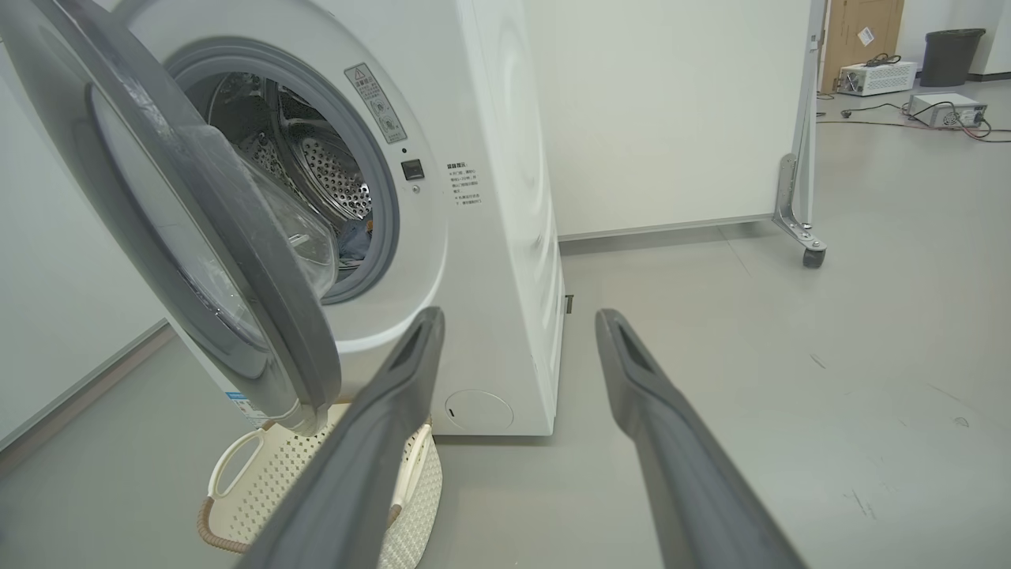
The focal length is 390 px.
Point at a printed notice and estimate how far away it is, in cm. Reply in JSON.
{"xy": [461, 172], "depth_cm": 39.5}
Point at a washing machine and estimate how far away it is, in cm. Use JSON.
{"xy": [300, 141], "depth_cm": 74.9}
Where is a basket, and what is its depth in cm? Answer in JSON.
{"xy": [237, 508], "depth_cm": 50.5}
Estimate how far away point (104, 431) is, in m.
0.859
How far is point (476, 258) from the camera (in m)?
0.444
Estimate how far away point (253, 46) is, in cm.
37.4
